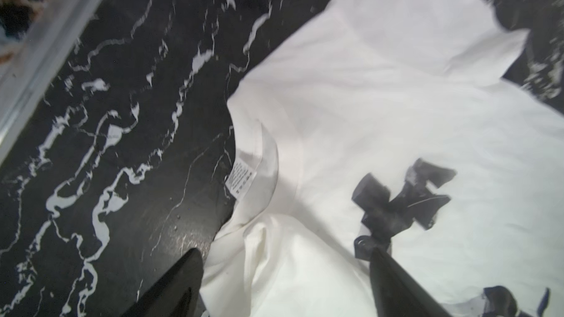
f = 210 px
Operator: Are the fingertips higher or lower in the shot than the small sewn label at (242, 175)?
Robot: lower
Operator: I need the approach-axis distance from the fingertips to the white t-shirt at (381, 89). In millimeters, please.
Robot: 182
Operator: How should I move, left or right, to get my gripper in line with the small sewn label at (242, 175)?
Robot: left
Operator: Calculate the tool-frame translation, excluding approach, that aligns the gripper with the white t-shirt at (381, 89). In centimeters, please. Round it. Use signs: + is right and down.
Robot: (11, -3)
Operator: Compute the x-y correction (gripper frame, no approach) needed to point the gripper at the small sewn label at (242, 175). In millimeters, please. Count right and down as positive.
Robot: (-44, 32)
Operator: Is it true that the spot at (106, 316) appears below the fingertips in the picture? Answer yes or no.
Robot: yes
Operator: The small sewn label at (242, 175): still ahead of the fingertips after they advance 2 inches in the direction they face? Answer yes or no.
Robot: yes
